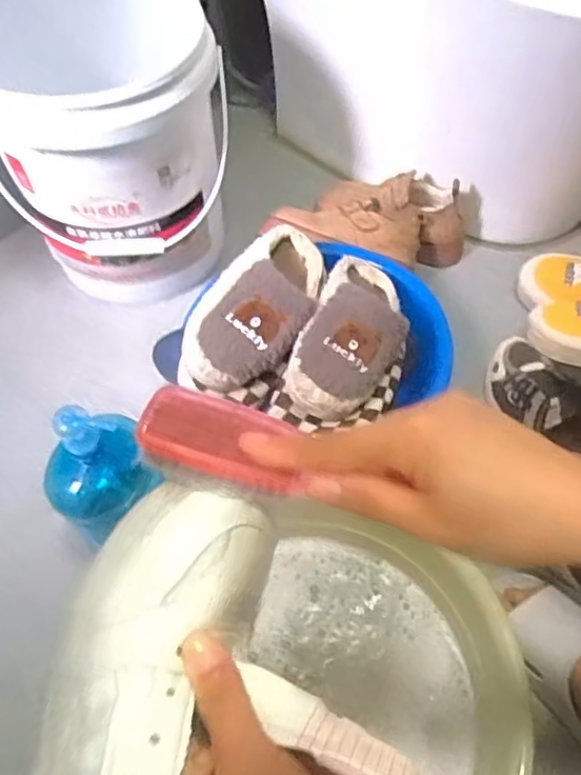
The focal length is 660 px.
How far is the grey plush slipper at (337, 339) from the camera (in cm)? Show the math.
Opposite edges: (379, 268), (323, 421)
Actual size across the view ≈ 19.2 cm
Size in the image = √((379 - 323)² + (421 - 268)²) = 163 px
Distance from the camera = focal length · actual size / size in the image = 660 · 19.2 / 163 = 77.7 cm
